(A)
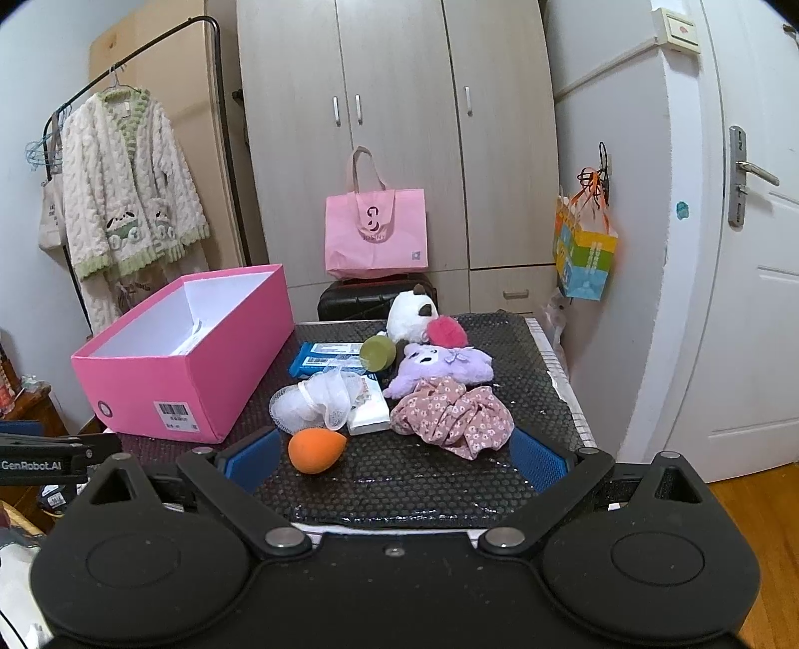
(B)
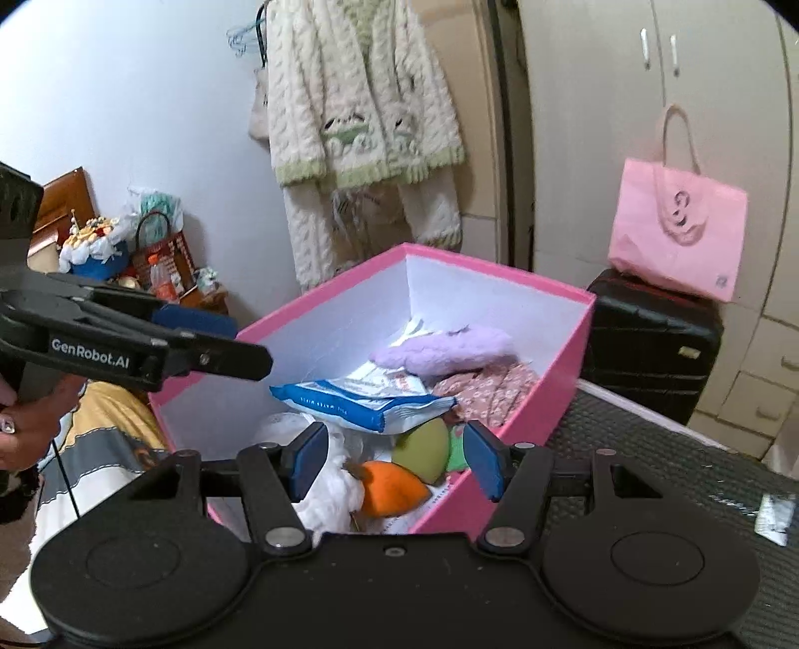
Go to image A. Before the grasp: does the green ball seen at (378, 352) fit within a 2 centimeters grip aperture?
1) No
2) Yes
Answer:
1)
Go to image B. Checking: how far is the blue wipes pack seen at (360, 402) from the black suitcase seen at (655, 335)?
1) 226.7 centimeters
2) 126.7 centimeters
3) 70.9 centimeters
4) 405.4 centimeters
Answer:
3)
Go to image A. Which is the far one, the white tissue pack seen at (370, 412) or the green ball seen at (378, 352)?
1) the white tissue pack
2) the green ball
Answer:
2)
